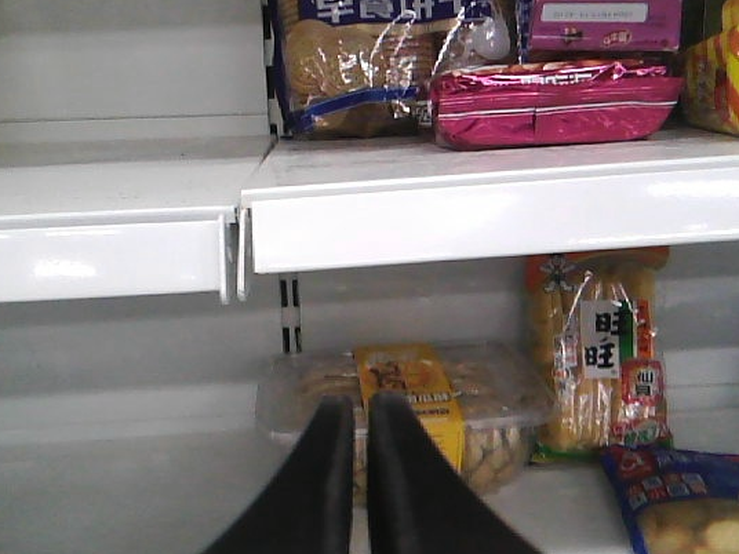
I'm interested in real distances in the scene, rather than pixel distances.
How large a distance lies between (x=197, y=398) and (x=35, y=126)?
0.950 feet

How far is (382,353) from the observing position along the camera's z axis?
0.63 m

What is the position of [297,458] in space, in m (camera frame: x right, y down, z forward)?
(-0.010, 0.024, 0.092)

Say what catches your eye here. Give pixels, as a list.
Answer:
- clear snack tub (399, 386)

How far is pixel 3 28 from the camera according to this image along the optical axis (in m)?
0.57

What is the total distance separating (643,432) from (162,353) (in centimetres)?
44.4

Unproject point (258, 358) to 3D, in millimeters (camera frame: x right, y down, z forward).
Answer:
(-108, 80, 662)

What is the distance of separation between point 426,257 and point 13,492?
0.52 metres

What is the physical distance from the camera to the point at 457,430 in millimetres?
519

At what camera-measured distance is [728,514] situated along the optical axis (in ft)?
1.58

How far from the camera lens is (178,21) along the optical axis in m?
0.58

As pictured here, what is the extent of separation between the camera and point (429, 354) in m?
0.62

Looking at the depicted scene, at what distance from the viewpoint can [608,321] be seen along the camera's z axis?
603 mm

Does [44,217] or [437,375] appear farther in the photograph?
[437,375]

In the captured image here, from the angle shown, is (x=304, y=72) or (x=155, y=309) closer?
(x=304, y=72)

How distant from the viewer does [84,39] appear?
57.5 cm

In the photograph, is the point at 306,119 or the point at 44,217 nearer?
the point at 44,217

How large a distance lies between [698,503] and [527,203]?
1.126 feet
